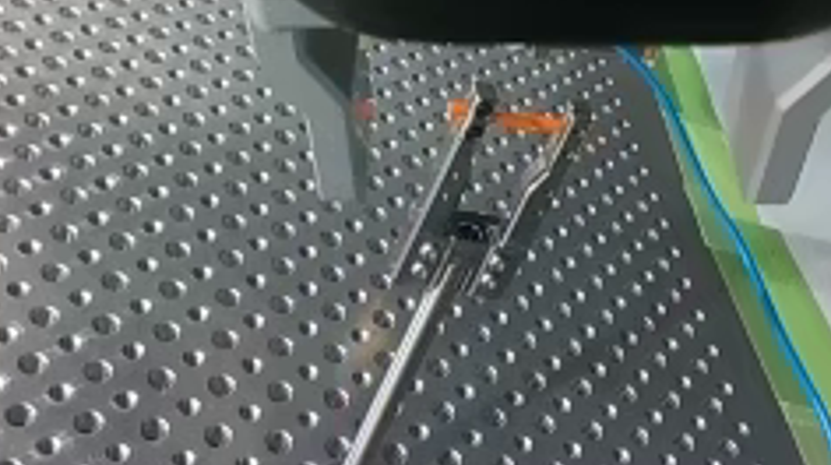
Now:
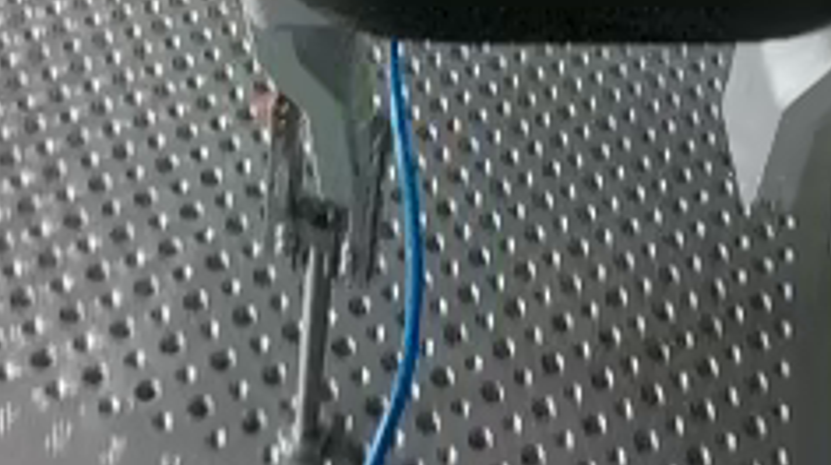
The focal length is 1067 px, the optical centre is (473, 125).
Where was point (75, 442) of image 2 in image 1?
out of view
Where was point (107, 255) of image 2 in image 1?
[39, 342]
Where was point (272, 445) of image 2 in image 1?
out of view
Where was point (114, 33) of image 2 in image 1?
out of view
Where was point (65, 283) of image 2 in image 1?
out of view
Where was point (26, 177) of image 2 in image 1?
out of view
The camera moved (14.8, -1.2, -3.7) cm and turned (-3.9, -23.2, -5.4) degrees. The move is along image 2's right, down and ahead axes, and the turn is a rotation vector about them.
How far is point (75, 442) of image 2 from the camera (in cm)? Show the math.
Same point in image 1: out of view, so can't triangulate
Depth by eye ≈ 37.0 cm
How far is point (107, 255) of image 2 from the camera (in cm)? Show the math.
Same point in image 1: (39, 342)
Lens distortion: small
With the camera's turn undone = (39, 342) rotated by (3.9, 23.2, 5.4) degrees = (481, 234)
Shift in x = 481 − 107 = 374 px
Pixels from centre = 481 − 473 = 8 px
Depth = (focal length × move right − pixels from centre × move ahead) / shift = (1067 × 14.8 − 8 × (-3.7)) / 374 = (15791.6 − (-29.6)) / 374 = 15821.2 / 374 = 42.3 cm
